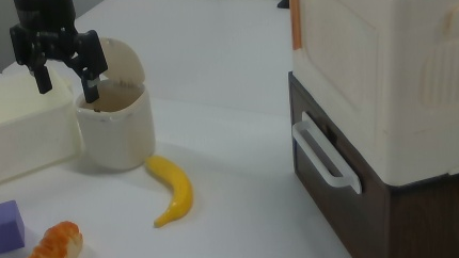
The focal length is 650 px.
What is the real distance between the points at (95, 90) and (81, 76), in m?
0.029
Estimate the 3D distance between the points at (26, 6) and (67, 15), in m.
0.054
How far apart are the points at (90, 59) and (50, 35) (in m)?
0.069
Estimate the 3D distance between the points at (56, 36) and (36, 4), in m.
0.057
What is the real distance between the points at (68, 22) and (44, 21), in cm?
3.4
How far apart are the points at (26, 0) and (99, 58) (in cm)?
12.0
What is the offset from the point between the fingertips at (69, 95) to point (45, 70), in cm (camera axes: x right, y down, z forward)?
-3.8, -3.7, 1.1
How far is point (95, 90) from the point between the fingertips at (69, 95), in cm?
5.9
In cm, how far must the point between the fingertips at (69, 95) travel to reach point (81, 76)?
6.6
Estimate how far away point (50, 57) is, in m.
0.902
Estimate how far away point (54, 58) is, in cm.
89.9
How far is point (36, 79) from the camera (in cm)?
94.5
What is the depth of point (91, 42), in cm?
86.0
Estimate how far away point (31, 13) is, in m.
0.840
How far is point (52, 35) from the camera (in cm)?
87.7
